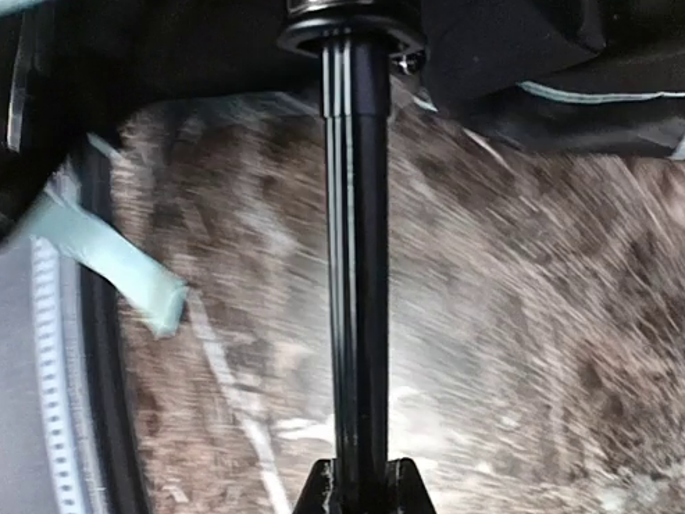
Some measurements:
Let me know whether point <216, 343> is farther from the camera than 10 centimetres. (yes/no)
Yes.
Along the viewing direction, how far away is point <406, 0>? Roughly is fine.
6 centimetres.
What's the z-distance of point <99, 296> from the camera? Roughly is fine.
30 centimetres.
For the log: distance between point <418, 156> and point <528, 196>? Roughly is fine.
5 centimetres.
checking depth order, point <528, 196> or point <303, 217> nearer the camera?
Point <528, 196>.
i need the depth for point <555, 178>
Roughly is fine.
17 centimetres.
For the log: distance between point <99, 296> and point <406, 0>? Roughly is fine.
30 centimetres.
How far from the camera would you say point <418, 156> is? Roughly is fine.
20 centimetres.
